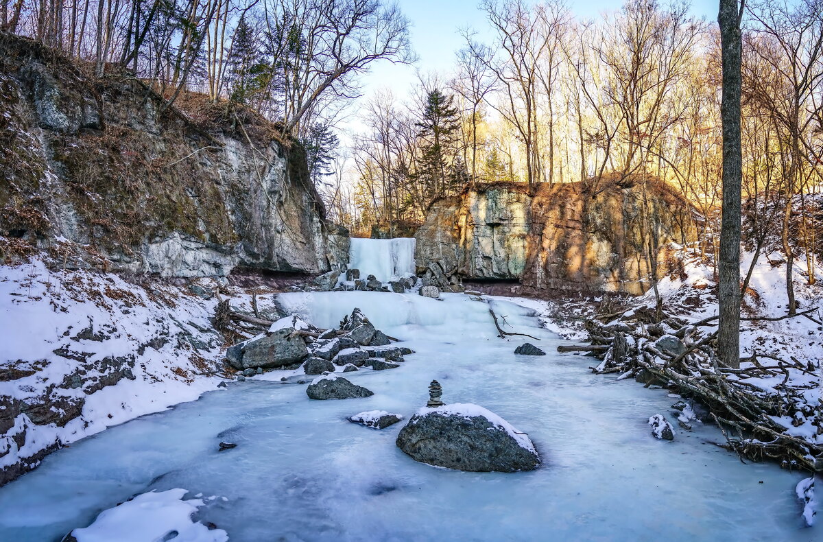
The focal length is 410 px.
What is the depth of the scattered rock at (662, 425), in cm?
465.6
